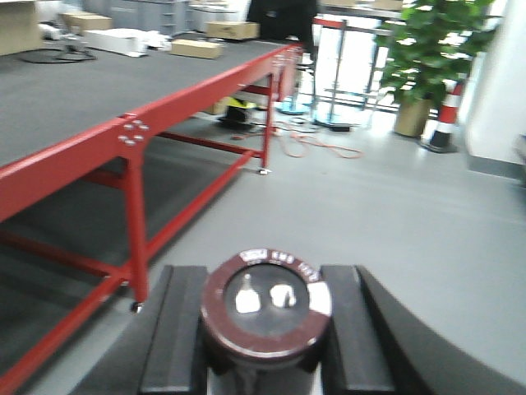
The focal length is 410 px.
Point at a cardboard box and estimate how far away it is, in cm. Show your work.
Position in the image: (205, 49)
Edges: (172, 46), (222, 51)
Apparent span = √((222 - 172)² + (51 - 46)²) = 50 px
Real span ≈ 22.0 cm
Depth = focal length · real span / apparent span = 410 · 22.0 / 50 = 180.4 cm
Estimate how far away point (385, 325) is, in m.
0.086
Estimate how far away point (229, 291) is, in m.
0.096
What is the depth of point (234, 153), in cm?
274.3
